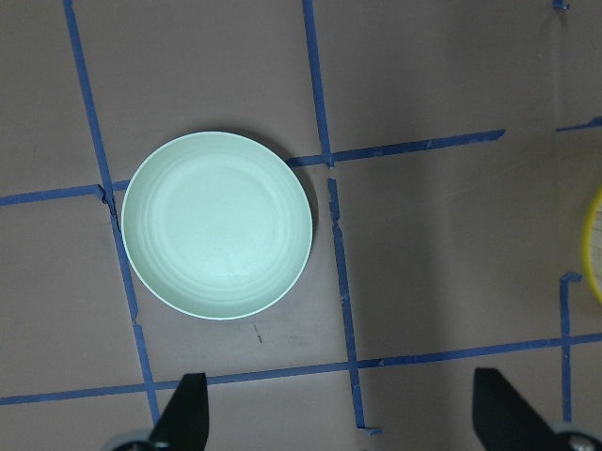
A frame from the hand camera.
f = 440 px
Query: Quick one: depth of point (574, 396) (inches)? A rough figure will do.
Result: The depth is 20 inches.
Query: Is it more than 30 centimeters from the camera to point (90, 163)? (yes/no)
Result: Yes
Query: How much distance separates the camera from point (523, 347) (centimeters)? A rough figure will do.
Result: Roughly 50 centimeters from the viewpoint.
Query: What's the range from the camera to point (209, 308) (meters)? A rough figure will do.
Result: Looks like 0.48 meters.
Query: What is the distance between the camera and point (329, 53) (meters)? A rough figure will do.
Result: 0.44 meters, roughly.
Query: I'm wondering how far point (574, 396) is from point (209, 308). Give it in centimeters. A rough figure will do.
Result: Just about 43 centimeters.
